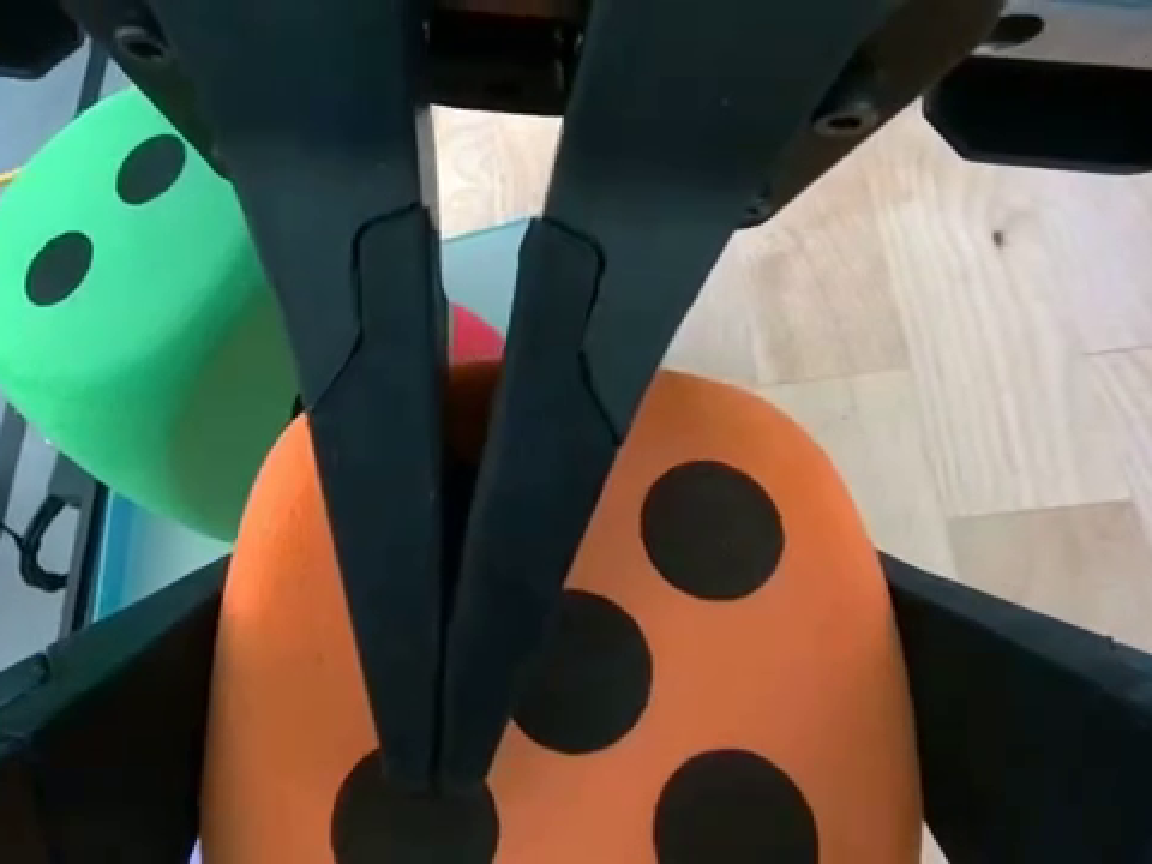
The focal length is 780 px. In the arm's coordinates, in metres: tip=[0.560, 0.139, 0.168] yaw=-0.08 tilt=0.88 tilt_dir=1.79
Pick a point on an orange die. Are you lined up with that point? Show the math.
Orange die: pixel (663, 627)
Where the gripper would land if lowered vertically: (546, 574)
Error right in the picture ≈ 0.017 m
Error up in the picture ≈ -0.012 m
Picture right, in the arm's axes = (cos(yaw), sin(yaw)) = (cos(-0.08), sin(-0.08)) = (0.997, -0.080)
Picture up, in the arm's axes = (-sin(yaw), cos(yaw)) = (0.080, 0.997)
Move = error right × picture right + error up × picture up = 0.017 × (0.997, -0.080) + (-0.012) × (0.080, 0.997) = (0.016, -0.013) m
Target = tip + move = (0.560, 0.139) + (0.016, -0.013) = (0.576, 0.126) m
Distance to move = √(0.016² + (-0.013)²) = 0.021 m
Lined up (within 0.02 m)? 0.021 ≥ 0.02, so no
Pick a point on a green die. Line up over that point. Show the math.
Green die: pixel (123, 303)
Where the gripper would land if lowered vertically: (546, 574)
Error right in the picture ≈ -0.073 m
Error up in the picture ≈ 0.054 m
Picture right, in the arm's axes = (cos(yaw), sin(yaw)) = (cos(-0.08), sin(-0.08)) = (0.997, -0.080)
Picture up, in the arm's axes = (-sin(yaw), cos(yaw)) = (0.080, 0.997)
Move = error right × picture right + error up × picture up = -0.073 × (0.997, -0.080) + 0.054 × (0.080, 0.997) = (-0.068, 0.060) m
Target = tip + move = (0.560, 0.139) + (-0.068, 0.060) = (0.492, 0.199) m
Distance to move = √((-0.068)² + 0.060²) = 0.091 m
Lined up to begin with (within 0.02 m)? 0.091 ≥ 0.02, so no
